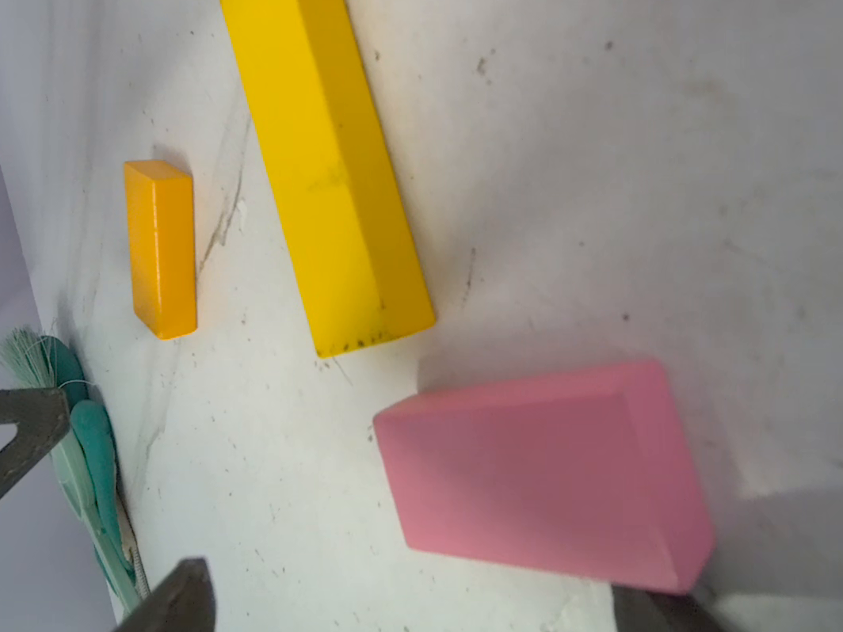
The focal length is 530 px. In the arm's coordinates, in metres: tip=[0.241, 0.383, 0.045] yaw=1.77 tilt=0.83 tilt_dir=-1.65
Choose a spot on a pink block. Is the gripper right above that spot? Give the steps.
Pink block: pixel (540, 474)
Where the gripper would land: (468, 542)
Error right in the image ≈ 0.015 m
Error up in the image ≈ 0.022 m
Image right, in the arm's axes = (cos(yaw), sin(yaw)) = (cos(1.77), sin(1.77)) = (-0.198, 0.980)
Image up, in the arm's axes = (-sin(yaw), cos(yaw)) = (-0.980, -0.198)
Move = error right · image right + error up · image up = 0.015 · (-0.198, 0.980) + 0.022 · (-0.980, -0.198) = (-0.025, 0.010) m
Goal = tip + move = (0.241, 0.383) + (-0.025, 0.010) = (0.216, 0.393) m
Distance to move = √((-0.025)² + 0.010²) = 0.027 m
Lined up (within 0.02 m)? 0.027 ≥ 0.02, so no
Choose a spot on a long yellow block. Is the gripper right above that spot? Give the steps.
Long yellow block: pixel (326, 136)
Where the gripper would land: (468, 542)
Error right in the image ≈ -0.043 m
Error up in the image ≈ 0.072 m
Image right, in the arm's axes = (cos(yaw), sin(yaw)) = (cos(1.77), sin(1.77)) = (-0.198, 0.980)
Image up, in the arm's axes = (-sin(yaw), cos(yaw)) = (-0.980, -0.198)
Move = error right · image right + error up · image up = -0.043 · (-0.198, 0.980) + 0.072 · (-0.980, -0.198) = (-0.062, -0.056) m
Goal = tip + move = (0.241, 0.383) + (-0.062, -0.056) = (0.179, 0.327) m
Distance to move = √((-0.062)² + (-0.056)²) = 0.084 m
Lined up (within 0.02 m)? 0.084 ≥ 0.02, so no
